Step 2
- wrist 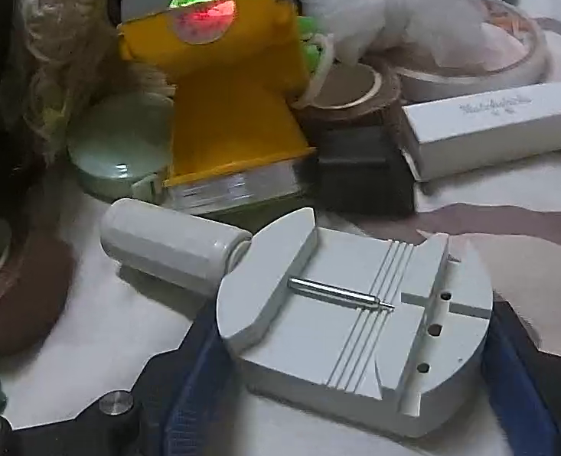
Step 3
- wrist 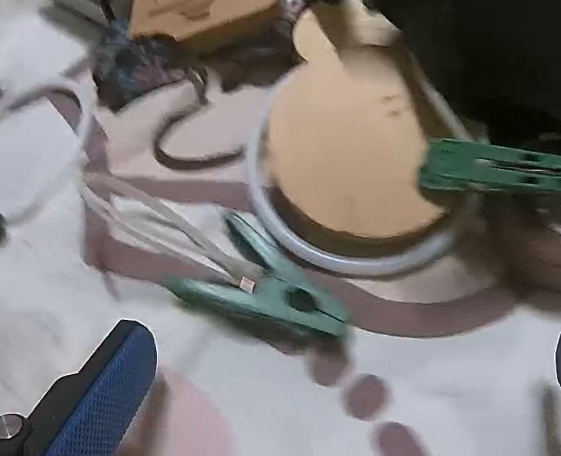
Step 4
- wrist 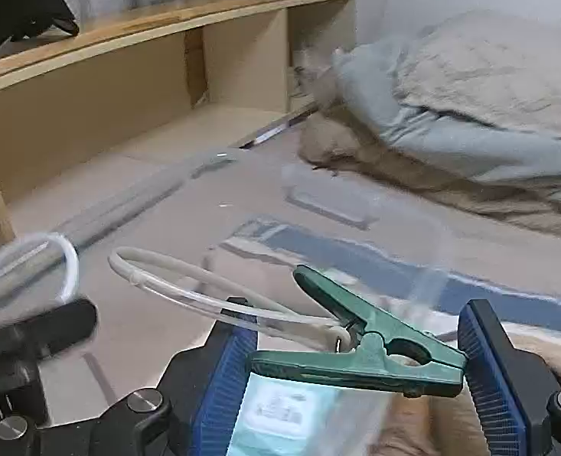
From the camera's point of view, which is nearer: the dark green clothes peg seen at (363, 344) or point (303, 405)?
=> The dark green clothes peg seen at (363, 344).
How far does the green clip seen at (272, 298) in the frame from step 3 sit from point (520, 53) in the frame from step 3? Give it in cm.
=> 9.8 centimetres.
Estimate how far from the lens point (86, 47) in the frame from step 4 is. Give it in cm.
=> 59.9 centimetres.
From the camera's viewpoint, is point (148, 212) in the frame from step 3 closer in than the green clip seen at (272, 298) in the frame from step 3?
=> No.
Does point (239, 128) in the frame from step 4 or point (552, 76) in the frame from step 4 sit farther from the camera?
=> Point (239, 128) in the frame from step 4.
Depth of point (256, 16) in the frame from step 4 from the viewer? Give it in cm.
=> 99.1 centimetres.
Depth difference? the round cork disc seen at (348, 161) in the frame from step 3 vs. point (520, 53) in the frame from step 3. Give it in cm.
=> 3.2 centimetres.
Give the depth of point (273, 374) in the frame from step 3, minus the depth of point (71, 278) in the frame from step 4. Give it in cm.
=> -5.8 centimetres.
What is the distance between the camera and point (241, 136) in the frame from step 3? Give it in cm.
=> 17.5 centimetres.
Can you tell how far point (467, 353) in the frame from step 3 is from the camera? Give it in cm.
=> 12.6 centimetres.
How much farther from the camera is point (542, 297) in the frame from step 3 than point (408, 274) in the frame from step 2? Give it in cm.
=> 3.1 centimetres.
